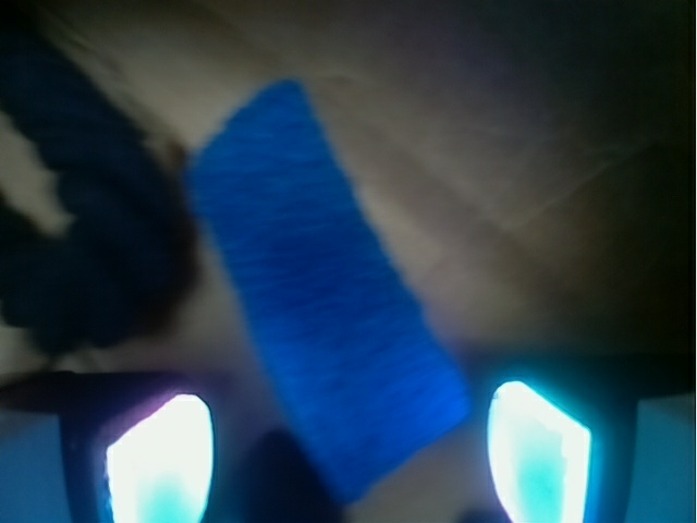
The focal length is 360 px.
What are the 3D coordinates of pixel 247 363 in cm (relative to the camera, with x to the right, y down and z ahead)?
(-2.1, 2.5, 9.1)

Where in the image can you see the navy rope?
(87, 240)

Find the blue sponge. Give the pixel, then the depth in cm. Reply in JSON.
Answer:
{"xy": [321, 290], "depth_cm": 9.0}

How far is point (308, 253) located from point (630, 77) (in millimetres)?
94

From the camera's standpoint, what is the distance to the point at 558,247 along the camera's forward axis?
0.088 metres

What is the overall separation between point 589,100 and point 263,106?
0.268 ft

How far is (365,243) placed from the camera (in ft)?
0.297

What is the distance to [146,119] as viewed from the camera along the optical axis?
0.287ft

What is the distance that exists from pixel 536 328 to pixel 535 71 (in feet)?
0.208

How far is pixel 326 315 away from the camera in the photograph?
0.090 metres

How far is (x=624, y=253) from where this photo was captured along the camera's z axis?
0.282 feet

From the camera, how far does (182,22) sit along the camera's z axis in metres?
0.084

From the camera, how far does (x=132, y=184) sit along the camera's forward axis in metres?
0.088

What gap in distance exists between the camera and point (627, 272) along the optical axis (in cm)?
8.6

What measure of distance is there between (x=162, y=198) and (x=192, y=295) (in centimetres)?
2.6

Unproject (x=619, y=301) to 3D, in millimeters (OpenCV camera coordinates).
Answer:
(73, 9, 86)
